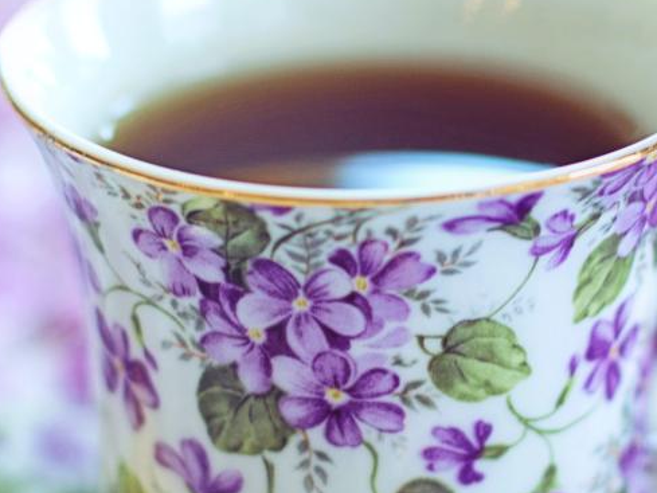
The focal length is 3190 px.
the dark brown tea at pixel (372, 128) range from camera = 40 cm.
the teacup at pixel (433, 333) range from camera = 36 cm.
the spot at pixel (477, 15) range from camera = 41 cm.
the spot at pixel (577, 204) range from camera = 35 cm.
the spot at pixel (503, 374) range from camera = 36 cm.
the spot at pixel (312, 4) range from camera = 41 cm.
